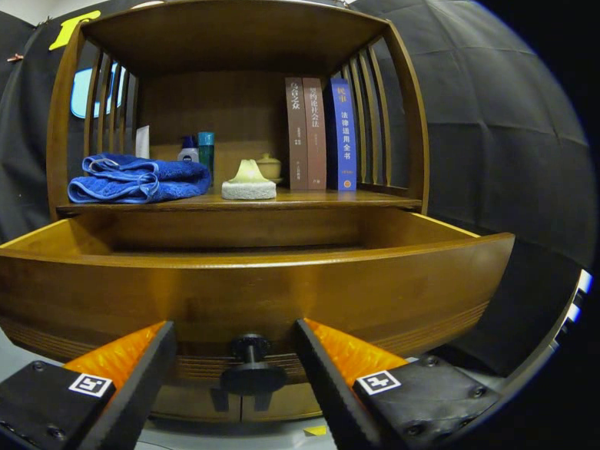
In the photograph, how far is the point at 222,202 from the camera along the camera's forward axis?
28.5cm

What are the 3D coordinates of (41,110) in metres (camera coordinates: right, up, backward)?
(-1.075, 0.610, -0.529)

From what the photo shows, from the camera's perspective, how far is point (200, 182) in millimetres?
380

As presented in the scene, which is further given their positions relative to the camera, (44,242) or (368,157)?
(368,157)

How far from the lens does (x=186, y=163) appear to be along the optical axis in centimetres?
34.0

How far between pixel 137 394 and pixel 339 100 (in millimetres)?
542

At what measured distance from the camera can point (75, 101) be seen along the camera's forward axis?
58.8 cm

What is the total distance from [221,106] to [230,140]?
10.8 cm

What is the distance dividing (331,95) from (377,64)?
13.4 centimetres

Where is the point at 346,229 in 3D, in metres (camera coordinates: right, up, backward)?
(0.087, -0.009, -0.465)

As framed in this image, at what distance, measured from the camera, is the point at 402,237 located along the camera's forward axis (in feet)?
1.126

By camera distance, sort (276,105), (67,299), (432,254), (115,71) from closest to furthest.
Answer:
(67,299) → (432,254) → (115,71) → (276,105)

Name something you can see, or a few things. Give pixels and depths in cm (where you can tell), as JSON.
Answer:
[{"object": "dark round knob", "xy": [251, 355]}, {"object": "folded blue towel", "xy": [139, 179], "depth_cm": 26.0}, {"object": "wooden drawer", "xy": [239, 289], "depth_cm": 12.9}, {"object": "pale sponge-like block", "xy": [248, 183], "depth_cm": 30.6}, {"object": "countertop", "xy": [323, 200], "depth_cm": 31.5}, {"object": "towel stand small bottles", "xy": [198, 149], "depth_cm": 48.9}]

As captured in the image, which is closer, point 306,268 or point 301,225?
point 306,268

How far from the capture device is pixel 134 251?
0.365 metres

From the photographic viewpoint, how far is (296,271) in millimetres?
135

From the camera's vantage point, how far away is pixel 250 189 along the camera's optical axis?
0.993 feet

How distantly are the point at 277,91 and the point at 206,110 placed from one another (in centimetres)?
19.5
